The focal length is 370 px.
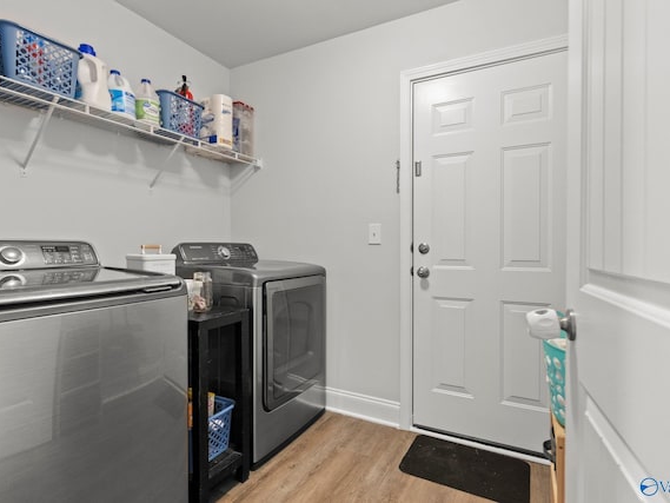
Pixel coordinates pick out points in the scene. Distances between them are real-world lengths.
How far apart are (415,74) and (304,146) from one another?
32.8 inches

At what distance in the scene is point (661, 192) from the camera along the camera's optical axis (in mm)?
383

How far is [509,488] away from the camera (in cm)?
166

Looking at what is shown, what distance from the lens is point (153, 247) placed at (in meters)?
1.92

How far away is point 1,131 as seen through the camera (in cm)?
159

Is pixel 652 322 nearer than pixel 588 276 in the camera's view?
Yes

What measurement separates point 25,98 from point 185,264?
3.36 ft

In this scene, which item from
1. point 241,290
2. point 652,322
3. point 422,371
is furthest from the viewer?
point 422,371

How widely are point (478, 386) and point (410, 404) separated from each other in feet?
1.35

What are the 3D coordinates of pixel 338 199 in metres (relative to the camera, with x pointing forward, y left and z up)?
(2.40, -0.02, 0.34)

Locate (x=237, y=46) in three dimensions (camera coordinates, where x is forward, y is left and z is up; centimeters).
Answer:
(248, 66, 139)

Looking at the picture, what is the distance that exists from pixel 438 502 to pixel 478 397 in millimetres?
625

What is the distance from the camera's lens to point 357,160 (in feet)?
7.66

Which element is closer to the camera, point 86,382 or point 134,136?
point 86,382

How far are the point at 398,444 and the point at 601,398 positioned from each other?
1.70 m

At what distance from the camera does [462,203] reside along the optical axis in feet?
6.74

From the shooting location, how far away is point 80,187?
6.14 ft

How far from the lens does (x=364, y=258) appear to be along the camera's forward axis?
7.63 ft

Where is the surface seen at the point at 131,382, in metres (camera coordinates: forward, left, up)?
(1.16, 0.65, -0.42)

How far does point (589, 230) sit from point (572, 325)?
0.20 meters

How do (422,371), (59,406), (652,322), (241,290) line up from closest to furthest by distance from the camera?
(652,322) → (59,406) → (241,290) → (422,371)

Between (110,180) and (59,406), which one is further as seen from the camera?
(110,180)

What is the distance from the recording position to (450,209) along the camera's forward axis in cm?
208
